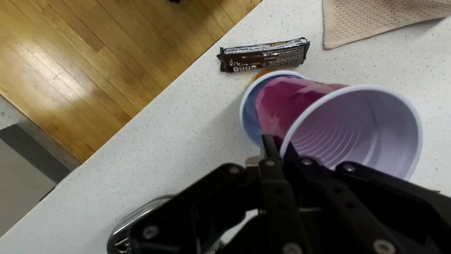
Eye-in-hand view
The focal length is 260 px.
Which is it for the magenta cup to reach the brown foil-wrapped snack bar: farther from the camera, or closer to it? Farther
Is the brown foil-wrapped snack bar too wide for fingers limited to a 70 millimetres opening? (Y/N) N
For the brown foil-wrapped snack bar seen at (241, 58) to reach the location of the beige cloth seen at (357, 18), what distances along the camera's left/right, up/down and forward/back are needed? Right by 159 millimetres, up by 53 millimetres, back by 4 millimetres
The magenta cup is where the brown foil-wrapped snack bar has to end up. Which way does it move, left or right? Right
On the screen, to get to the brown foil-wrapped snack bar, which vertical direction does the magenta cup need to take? Up
